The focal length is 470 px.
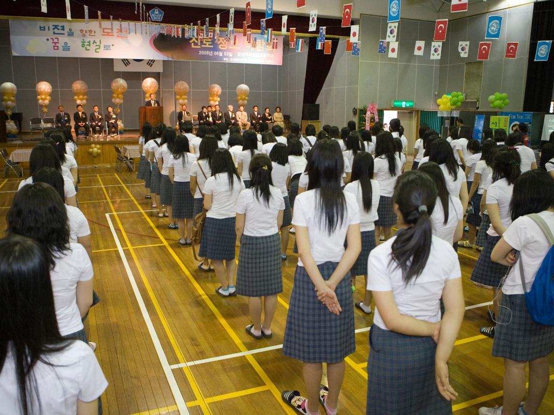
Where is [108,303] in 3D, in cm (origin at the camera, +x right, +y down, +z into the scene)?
(-153, 87, 424)

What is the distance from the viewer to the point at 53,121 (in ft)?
50.6

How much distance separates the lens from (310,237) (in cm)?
232

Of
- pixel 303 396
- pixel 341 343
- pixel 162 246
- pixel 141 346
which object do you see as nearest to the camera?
pixel 341 343

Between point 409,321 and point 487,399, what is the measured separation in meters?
1.60

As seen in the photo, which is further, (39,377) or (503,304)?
(503,304)

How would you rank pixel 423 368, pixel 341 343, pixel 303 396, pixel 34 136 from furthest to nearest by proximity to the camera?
pixel 34 136, pixel 303 396, pixel 341 343, pixel 423 368

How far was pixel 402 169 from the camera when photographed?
6100 mm

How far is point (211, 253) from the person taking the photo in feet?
13.4

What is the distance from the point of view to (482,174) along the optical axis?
500cm

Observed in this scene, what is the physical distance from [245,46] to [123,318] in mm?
10784

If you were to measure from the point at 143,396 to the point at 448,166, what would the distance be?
2.92 metres

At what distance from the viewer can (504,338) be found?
240 centimetres

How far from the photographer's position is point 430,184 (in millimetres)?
1740

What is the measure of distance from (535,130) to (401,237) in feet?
41.0

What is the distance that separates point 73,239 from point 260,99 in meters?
17.5

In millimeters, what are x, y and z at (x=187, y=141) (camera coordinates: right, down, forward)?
(-1026, -758, 5339)

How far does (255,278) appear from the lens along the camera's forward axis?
3334 millimetres

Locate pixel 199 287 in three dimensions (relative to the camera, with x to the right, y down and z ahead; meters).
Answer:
(-0.77, 0.80, 4.63)

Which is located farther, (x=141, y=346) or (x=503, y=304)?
(x=141, y=346)

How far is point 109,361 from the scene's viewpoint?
326 centimetres

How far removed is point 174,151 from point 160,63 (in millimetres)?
13279
